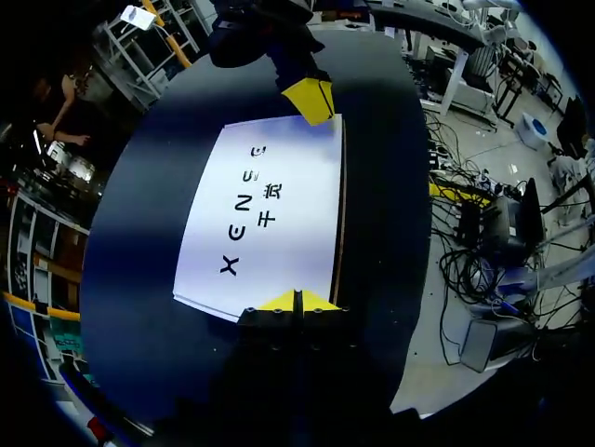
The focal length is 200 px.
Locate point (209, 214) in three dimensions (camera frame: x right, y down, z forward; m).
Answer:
(-0.075, -0.004, 0.153)

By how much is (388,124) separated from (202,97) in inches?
14.59

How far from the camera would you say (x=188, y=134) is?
28.3 centimetres

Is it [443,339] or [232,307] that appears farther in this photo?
[443,339]

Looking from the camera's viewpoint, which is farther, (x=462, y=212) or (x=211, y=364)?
(x=462, y=212)

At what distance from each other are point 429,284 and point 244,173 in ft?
2.870

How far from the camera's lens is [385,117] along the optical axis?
0.695 feet

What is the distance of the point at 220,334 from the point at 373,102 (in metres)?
0.339

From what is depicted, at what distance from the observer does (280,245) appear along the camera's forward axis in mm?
132

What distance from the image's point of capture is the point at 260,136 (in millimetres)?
175

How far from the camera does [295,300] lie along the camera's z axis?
102 millimetres

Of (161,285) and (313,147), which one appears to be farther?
(161,285)

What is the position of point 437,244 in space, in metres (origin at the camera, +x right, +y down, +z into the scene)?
(0.636, 0.116, 0.737)

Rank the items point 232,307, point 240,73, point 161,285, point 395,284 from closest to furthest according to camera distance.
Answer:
point 232,307 < point 395,284 < point 161,285 < point 240,73

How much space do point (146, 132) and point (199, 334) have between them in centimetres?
47.8

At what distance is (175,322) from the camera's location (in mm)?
176

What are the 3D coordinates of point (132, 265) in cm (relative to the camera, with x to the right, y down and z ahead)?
(-26.1, 7.3, 21.9)

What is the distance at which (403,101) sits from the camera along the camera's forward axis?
0.717 feet

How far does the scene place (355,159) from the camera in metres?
0.199

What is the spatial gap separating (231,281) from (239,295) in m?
0.012

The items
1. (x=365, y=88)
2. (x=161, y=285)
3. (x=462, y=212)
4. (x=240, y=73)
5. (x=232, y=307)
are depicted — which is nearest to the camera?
(x=232, y=307)

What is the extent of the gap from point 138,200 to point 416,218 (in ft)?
1.353

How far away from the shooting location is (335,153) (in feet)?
0.496
